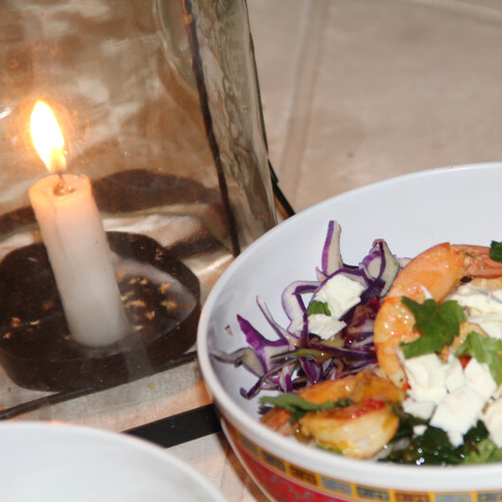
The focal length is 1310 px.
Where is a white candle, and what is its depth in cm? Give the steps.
Position in the image: (75, 243)
Endpoints: (38, 104), (104, 345)
Size in the image = √((104 − 38)² + (345 − 104)²) = 250 px
Actual size ≈ 8.8 cm
Distance = focal length × actual size / size in the image = 1310 × 8.8 / 250 = 46.1 cm
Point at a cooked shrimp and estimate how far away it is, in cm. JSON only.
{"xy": [434, 286], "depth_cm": 42.2}
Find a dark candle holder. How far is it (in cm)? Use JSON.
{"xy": [49, 332], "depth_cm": 47.2}
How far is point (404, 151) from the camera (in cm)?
60.5
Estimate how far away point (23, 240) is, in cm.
48.9
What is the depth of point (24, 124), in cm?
47.0
